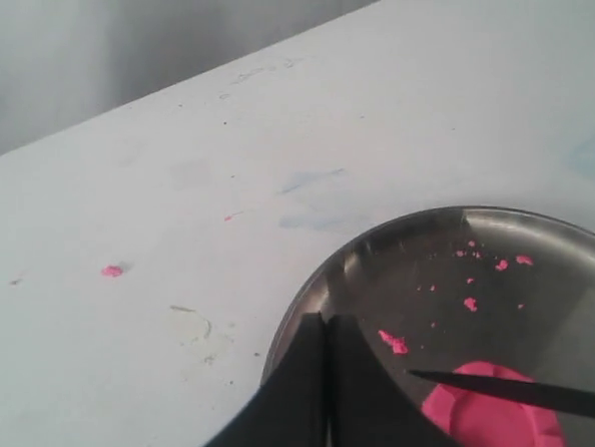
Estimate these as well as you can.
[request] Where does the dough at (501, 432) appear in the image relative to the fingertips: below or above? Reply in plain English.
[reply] In the image, the dough at (501, 432) is below the fingertips.
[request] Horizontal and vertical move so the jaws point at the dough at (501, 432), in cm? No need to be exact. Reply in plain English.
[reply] 8 centimetres to the right and 10 centimetres down in the end effector's frame.
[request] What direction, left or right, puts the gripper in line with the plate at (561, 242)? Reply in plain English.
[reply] The answer is right.
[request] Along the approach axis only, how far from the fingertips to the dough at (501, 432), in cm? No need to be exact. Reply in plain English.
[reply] 8 centimetres forward.
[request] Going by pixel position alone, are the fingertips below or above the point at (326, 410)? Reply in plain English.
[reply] The fingertips appear above the point at (326, 410) in the photo.
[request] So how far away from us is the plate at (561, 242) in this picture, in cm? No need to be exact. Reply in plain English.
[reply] It's about 32 centimetres away.
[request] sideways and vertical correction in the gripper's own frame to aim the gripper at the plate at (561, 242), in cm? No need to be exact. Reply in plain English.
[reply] The sideways and vertical offset from the gripper's axis to the plate at (561, 242) is 15 centimetres to the right and 5 centimetres down.
